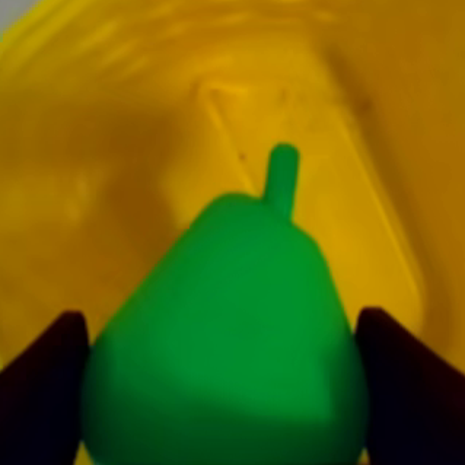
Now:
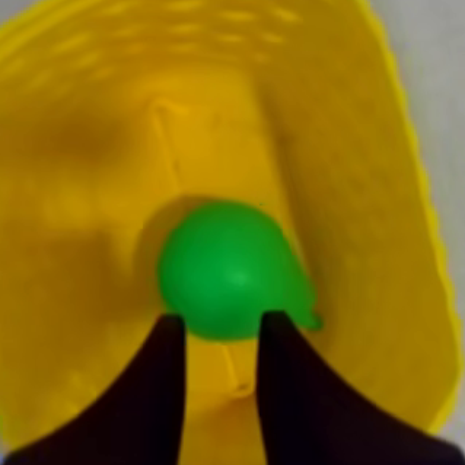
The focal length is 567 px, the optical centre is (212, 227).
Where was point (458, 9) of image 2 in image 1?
out of view
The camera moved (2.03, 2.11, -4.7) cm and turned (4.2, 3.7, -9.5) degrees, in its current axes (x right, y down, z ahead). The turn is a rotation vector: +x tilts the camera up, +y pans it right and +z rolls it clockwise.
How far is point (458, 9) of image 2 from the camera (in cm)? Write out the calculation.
In image 1: out of view, so can't triangulate
Depth ≈ 29.4 cm
